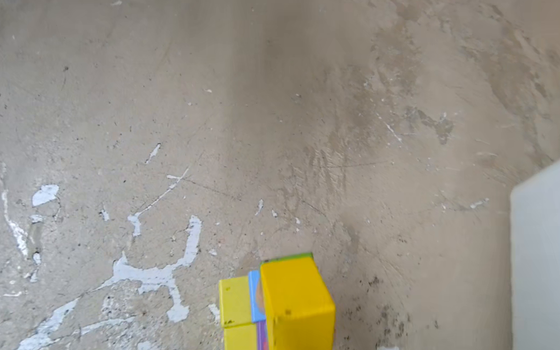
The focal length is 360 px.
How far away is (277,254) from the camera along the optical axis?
0.954 feet

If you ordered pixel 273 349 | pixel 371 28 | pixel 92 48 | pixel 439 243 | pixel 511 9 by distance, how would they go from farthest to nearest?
pixel 511 9, pixel 371 28, pixel 92 48, pixel 439 243, pixel 273 349

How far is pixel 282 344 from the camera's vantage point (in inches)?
6.48

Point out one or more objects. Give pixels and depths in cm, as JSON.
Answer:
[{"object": "yellow roof block", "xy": [300, 323], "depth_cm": 16.2}]

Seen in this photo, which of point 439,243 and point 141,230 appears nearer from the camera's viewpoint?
point 141,230

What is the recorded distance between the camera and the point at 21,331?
0.838 ft

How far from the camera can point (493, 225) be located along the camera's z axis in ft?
1.077

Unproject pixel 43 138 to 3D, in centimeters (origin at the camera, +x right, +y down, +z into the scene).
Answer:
(-16.5, -2.3, 30.2)

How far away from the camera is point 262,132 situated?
12.92 inches

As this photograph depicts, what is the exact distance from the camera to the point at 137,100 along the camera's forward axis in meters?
0.323

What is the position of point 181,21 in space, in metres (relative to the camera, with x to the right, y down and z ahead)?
(-0.082, -0.127, 0.357)

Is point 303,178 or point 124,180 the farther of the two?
point 303,178

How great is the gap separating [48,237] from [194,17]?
0.684 ft

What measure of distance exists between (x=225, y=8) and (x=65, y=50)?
13.4cm

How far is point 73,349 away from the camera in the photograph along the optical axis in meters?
0.254

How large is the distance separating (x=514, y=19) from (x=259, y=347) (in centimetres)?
48.9

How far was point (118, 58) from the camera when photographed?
0.334 m

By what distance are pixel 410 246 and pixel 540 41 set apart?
1.154ft
